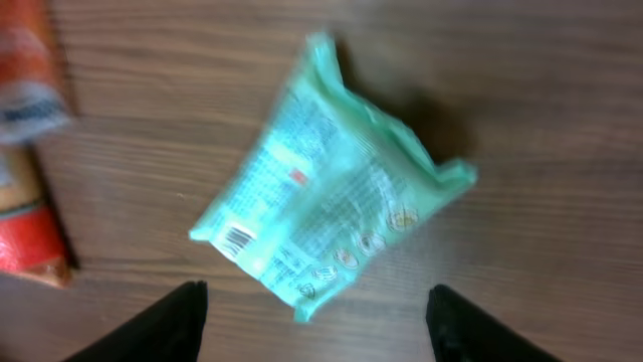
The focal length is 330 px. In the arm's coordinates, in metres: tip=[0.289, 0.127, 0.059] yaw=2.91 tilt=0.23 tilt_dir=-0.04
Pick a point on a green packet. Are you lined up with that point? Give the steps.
Green packet: pixel (322, 191)
Spot straight below the gripper: (342, 220)
Error right in the image ≈ -0.009 m
Error up in the image ≈ 0.011 m
Image right, in the arm's axes = (cos(yaw), sin(yaw)) = (cos(2.91), sin(2.91)) = (-0.973, 0.230)
Image up, in the arm's axes = (-sin(yaw), cos(yaw)) = (-0.230, -0.973)
Move = error right × image right + error up × image up = -0.009 × (-0.973, 0.230) + 0.011 × (-0.230, -0.973) = (0.006, -0.013) m
New position = tip + move = (0.289, 0.127) + (0.006, -0.013) = (0.295, 0.114) m
Length of the move = √(0.006² + (-0.013)²) = 0.014 m
Lined up (within 0.02 m)? 0.014 < 0.02, so yes
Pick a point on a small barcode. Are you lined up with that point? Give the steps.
Small barcode: pixel (237, 238)
Spot straight below the gripper: (342, 220)
Error right in the image ≈ -0.050 m
Error up in the image ≈ -0.020 m
Image right, in the arm's axes = (cos(yaw), sin(yaw)) = (cos(2.91), sin(2.91)) = (-0.973, 0.230)
Image up, in the arm's axes = (-sin(yaw), cos(yaw)) = (-0.230, -0.973)
Move = error right × image right + error up × image up = -0.050 × (-0.973, 0.230) + (-0.020) × (-0.230, -0.973) = (0.053, 0.008) m
New position = tip + move = (0.289, 0.127) + (0.053, 0.008) = (0.342, 0.135) m
Length of the move = √(0.053² + 0.008²) = 0.054 m
Lined up (within 0.02 m)? 0.054 ≥ 0.02, so no
